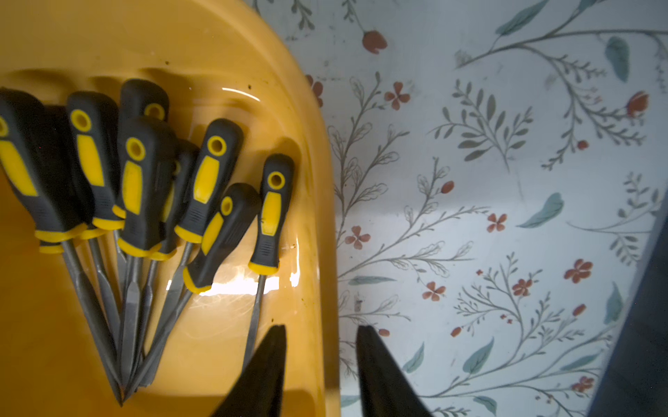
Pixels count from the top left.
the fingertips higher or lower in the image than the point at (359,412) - Higher.
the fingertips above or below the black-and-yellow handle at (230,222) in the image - Below.
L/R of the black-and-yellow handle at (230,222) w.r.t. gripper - Left.
